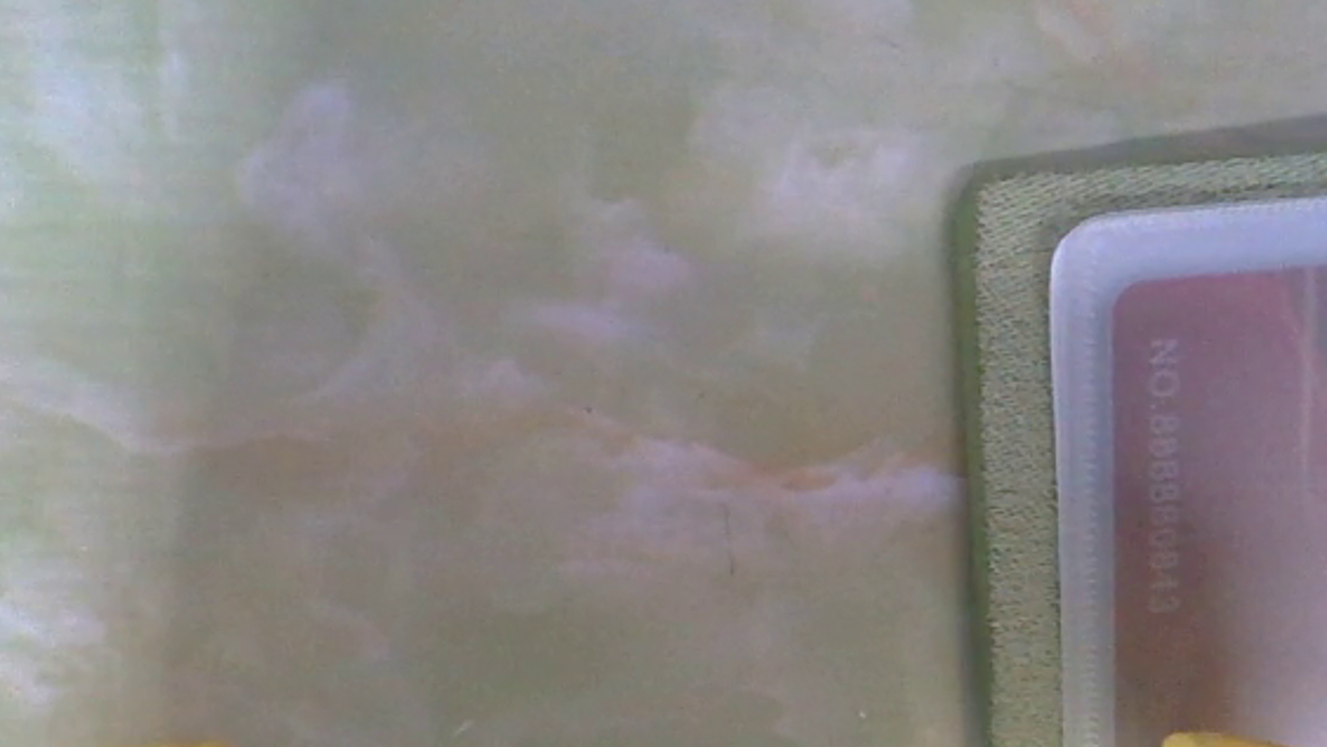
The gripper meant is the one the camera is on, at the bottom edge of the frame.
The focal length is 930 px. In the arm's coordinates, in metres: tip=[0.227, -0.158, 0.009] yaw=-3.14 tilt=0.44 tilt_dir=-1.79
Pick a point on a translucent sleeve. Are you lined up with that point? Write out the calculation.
Translucent sleeve: pixel (1087, 576)
Spot straight below the gripper: (684, 722)
Error right in the image ≈ 0.042 m
Error up in the image ≈ 0.016 m
Image right, in the arm's axes = (cos(yaw), sin(yaw)) = (cos(-3.14), sin(-3.14)) = (-1.000, -0.002)
Image up, in the arm's axes = (-sin(yaw), cos(yaw)) = (0.002, -1.000)
Move = error right * image right + error up * image up = 0.042 * (-1.000, -0.002) + 0.016 * (0.002, -1.000) = (-0.042, -0.016) m
Target = tip + move = (0.227, -0.158) + (-0.042, -0.016) = (0.185, -0.174) m
Length of the move = sqrt((-0.042)^2 + (-0.016)^2) = 0.045 m
Lined up (within 0.02 m)? 0.045 >= 0.02, so no
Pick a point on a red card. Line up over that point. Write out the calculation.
Red card: pixel (1264, 529)
Spot straight below the gripper: (684, 722)
Error right in the image ≈ 0.061 m
Error up in the image ≈ 0.020 m
Image right, in the arm's axes = (cos(yaw), sin(yaw)) = (cos(-3.14), sin(-3.14)) = (-1.000, -0.002)
Image up, in the arm's axes = (-sin(yaw), cos(yaw)) = (0.002, -1.000)
Move = error right * image right + error up * image up = 0.061 * (-1.000, -0.002) + 0.020 * (0.002, -1.000) = (-0.061, -0.020) m
Target = tip + move = (0.227, -0.158) + (-0.061, -0.020) = (0.166, -0.178) m
Length of the move = sqrt((-0.061)^2 + (-0.020)^2) = 0.064 m
Lined up to begin with (within 0.02 m)? 0.064 >= 0.02, so no
